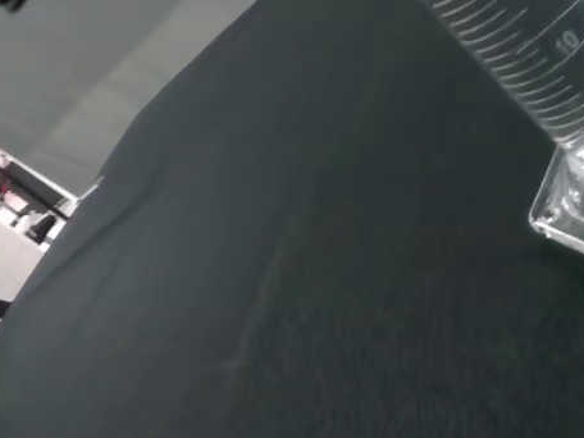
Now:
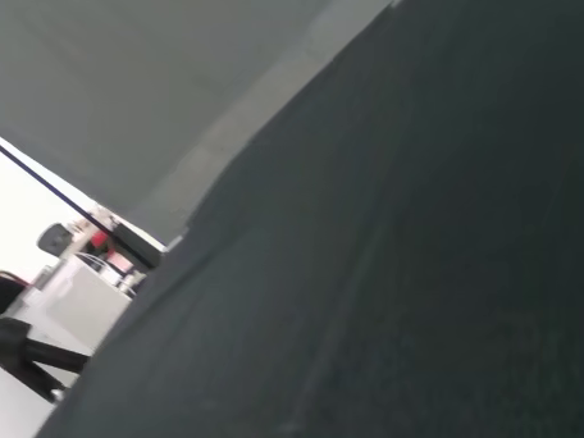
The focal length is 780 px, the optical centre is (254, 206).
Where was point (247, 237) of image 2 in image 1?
[172, 191]
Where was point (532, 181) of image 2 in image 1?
[432, 162]
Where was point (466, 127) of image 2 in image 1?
[377, 105]
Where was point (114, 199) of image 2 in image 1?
[12, 139]
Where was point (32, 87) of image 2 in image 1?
out of view
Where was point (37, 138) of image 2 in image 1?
out of view
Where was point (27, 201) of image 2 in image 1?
out of view
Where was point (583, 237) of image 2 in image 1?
[471, 213]
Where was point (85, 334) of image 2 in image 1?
out of view
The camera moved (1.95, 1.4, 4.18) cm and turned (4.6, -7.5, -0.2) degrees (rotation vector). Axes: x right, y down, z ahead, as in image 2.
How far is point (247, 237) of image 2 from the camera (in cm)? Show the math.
Match in image 1: (172, 191)
Lens distortion: small
Corrected for the turn = (172, 191) rotated by (-4.6, 7.5, 0.2) degrees = (274, 254)
Shift in x = 274 - 247 = 27 px
Pixels from centre = 274 - 254 = 20 px
Depth = (focal length * move right - pixels from centre * move ahead) / shift = (780 * 1.95 - 20 * 4.18) / 27 = (1521 - 83.6) / 27 = 1437.4 / 27 = 53.2 cm
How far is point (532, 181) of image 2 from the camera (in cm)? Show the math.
Match in image 1: (432, 162)
Lens distortion: small
Corrected for the turn = (432, 162) rotated by (-4.6, 7.5, 0.2) degrees = (543, 225)
Shift in y = 225 - 181 = 44 px
Pixels from centre = 225 - 206 = 19 px
Depth = (focal length * move down - pixels from centre * move ahead) / shift = (780 * 1.4 - 19 * 4.18) / 44 = (1092 - 79.42) / 44 = 1012.58 / 44 = 23.0 cm
